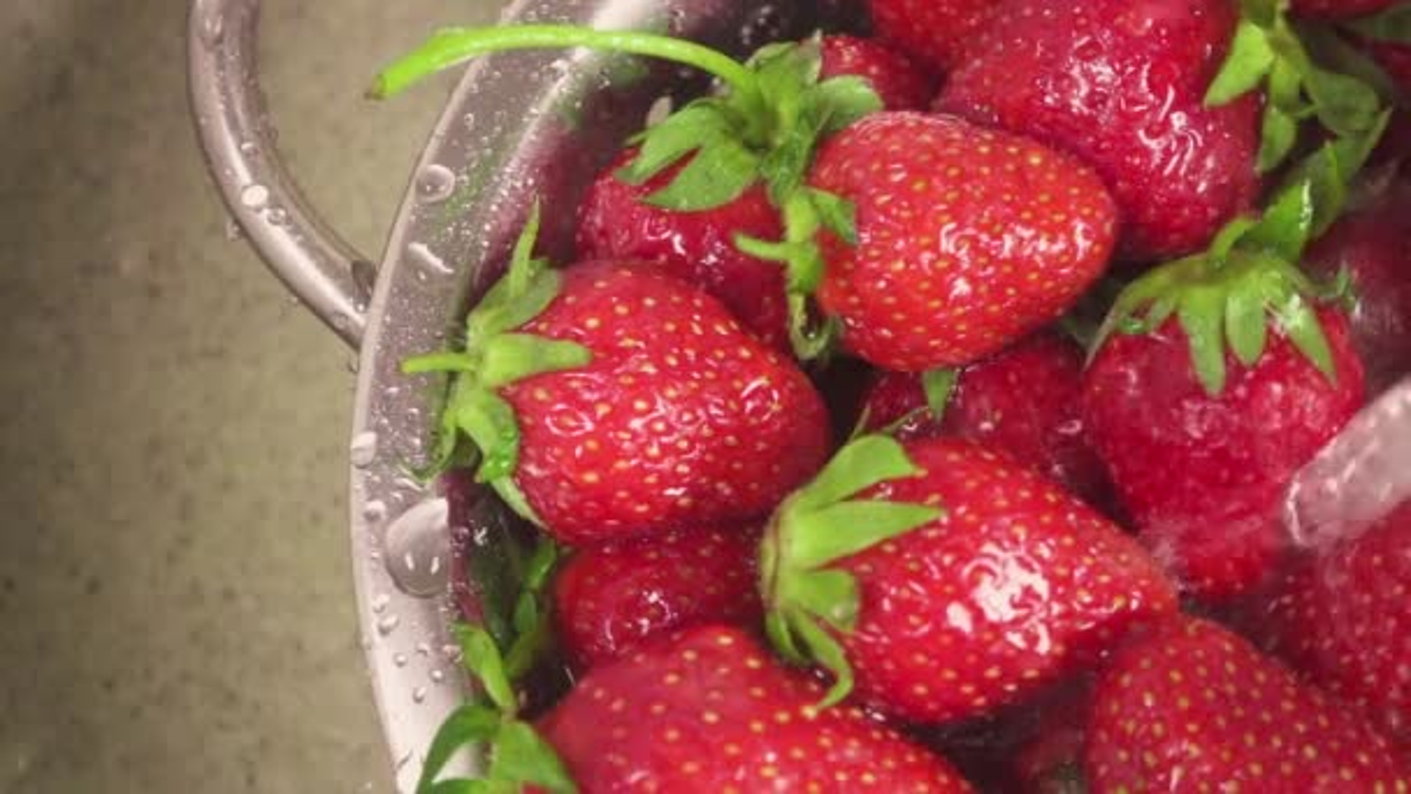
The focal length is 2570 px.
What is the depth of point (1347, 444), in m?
0.295
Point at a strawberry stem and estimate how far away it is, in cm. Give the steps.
Location: (555, 35)
Edge pixels: (398, 59), (750, 73)
Size in pixels = sqrt((750 - 398)^2 + (73 - 59)^2) = 352 px
Physical size: about 3.9 cm
Distance from the camera = focal length * physical size / size in pixels = 2570 * 3.9 / 352 = 28.5 cm
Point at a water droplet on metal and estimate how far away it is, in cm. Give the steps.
Location: (421, 549)
Edge pixels: (414, 595), (425, 502)
Size in pixels = sqrt((425 - 414)^2 + (595 - 502)^2) = 94 px
Physical size: about 1.1 cm
Distance from the camera = focal length * physical size / size in pixels = 2570 * 1.1 / 94 = 30.1 cm
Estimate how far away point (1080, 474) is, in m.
0.306
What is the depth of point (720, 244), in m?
0.311
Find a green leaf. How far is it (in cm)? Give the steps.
Location: (848, 530)
Edge pixels: (785, 544), (938, 509)
Size in pixels = sqrt((938 - 785)^2 + (544 - 509)^2) = 157 px
Physical size: about 1.7 cm
Distance from the camera = focal length * physical size / size in pixels = 2570 * 1.7 / 157 = 27.8 cm
